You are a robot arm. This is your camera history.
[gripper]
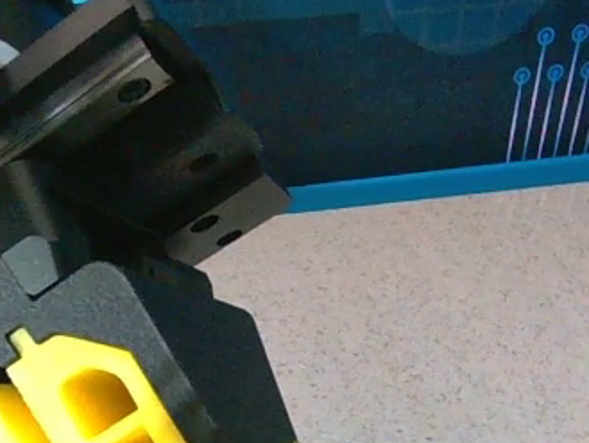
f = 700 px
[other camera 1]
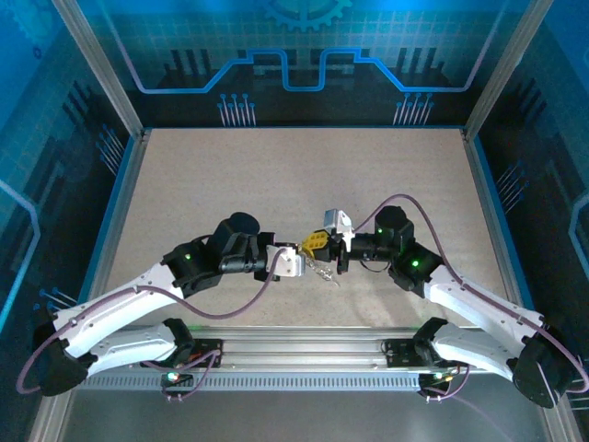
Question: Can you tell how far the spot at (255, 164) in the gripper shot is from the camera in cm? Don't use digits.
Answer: Fourteen centimetres

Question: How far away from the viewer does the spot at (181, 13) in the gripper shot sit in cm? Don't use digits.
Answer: Sixty-six centimetres

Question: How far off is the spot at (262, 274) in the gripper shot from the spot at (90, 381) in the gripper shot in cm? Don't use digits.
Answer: Fifty centimetres

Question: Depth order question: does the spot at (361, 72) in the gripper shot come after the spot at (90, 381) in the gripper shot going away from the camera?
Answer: Yes

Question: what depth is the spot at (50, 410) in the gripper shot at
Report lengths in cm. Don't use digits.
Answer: Ten centimetres

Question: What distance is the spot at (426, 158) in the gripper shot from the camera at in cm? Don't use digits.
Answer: Seventy-nine centimetres

